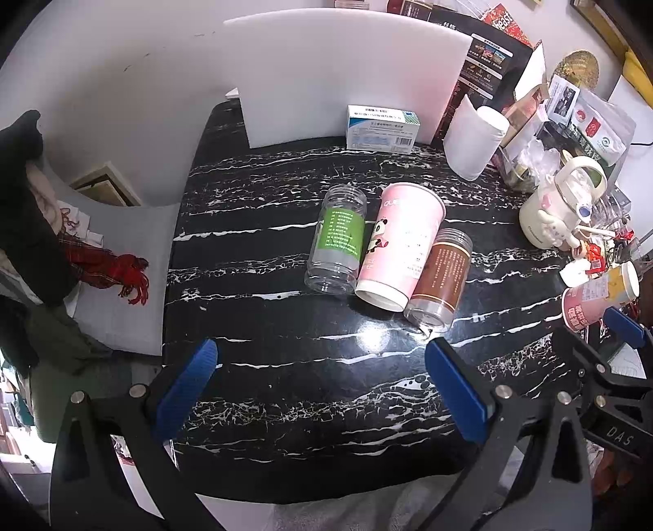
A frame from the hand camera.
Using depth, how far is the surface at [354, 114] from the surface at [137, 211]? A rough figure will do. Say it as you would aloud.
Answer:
Seventy-nine centimetres
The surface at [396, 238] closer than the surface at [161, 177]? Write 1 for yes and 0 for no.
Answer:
1
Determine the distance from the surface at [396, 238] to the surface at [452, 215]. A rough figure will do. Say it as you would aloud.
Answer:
Seventeen centimetres
